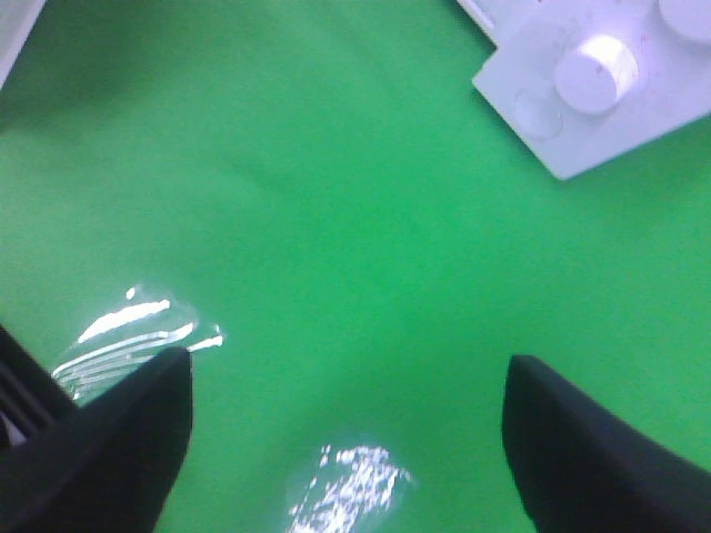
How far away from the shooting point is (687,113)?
255 millimetres

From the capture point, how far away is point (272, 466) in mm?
311

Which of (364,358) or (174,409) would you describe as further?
(364,358)

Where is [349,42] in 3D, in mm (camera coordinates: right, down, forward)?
(-4, -136, 371)

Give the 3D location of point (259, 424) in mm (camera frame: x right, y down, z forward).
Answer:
(-54, 100, 314)

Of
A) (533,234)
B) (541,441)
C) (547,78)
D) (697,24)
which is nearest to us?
(541,441)

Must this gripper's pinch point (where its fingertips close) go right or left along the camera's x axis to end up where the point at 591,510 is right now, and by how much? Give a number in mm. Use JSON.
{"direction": "right", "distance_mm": 36}

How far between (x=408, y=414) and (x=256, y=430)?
8.8 centimetres

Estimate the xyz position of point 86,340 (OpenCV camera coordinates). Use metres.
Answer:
(-0.147, 0.051, 0.306)

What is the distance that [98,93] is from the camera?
33.6 centimetres

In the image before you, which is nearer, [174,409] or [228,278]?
[174,409]

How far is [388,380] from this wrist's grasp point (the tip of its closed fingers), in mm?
215

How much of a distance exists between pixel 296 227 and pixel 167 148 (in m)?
0.091

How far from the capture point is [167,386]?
0.100 meters

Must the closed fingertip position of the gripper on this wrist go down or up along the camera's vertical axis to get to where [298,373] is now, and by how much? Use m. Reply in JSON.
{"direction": "down", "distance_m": 0.042}

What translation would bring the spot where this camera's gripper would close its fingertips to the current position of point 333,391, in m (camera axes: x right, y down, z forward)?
(-0.013, 0.053, 0.202)

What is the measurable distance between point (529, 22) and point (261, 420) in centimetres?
25.7

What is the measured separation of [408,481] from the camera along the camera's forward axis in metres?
0.321

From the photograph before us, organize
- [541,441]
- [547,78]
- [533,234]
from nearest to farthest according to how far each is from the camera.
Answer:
[541,441], [547,78], [533,234]

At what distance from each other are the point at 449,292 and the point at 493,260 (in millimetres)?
38

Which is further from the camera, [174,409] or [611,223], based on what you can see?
[611,223]

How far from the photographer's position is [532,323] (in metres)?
0.355

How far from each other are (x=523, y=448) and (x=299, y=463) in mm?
227

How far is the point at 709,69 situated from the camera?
232mm

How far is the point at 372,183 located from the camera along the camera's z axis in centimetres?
35.9

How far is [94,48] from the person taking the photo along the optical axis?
341 mm

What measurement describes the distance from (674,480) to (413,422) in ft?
0.856
